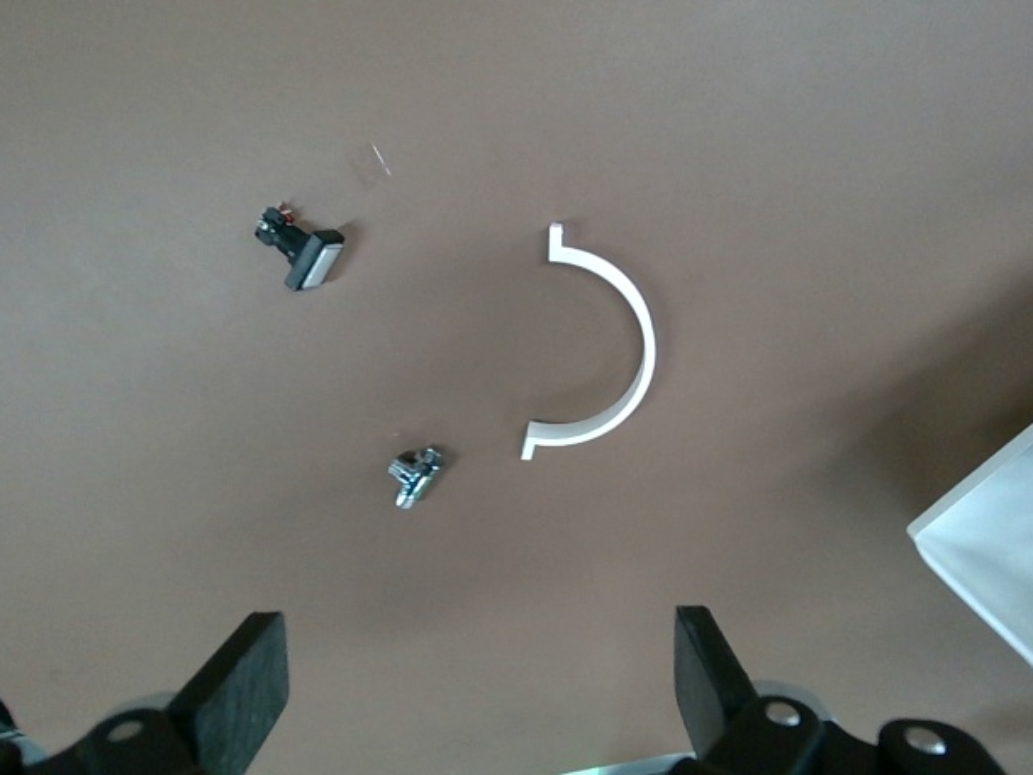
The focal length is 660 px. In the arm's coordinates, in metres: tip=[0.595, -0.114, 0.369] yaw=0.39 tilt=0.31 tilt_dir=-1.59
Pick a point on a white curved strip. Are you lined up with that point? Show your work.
White curved strip: at (545, 434)
Spot straight below the gripper: (570, 282)
Error right in the image ~ -0.020 m
Error up in the image ~ -0.127 m
Image right, in the arm's axes = (cos(yaw), sin(yaw)) = (cos(0.39), sin(0.39)) = (0.925, 0.380)
Image up, in the arm's axes = (-sin(yaw), cos(yaw)) = (-0.380, 0.925)
Move = error right * image right + error up * image up = -0.020 * (0.925, 0.380) + (-0.127) * (-0.380, 0.925) = (0.030, -0.125) m
Goal = tip + move = (0.595, -0.114) + (0.030, -0.125) = (0.625, -0.239) m
Distance to move = sqrt(0.030**2 + (-0.125)**2) = 0.129 m
Lined up (within 0.02 m)? 0.129 >= 0.02, so no
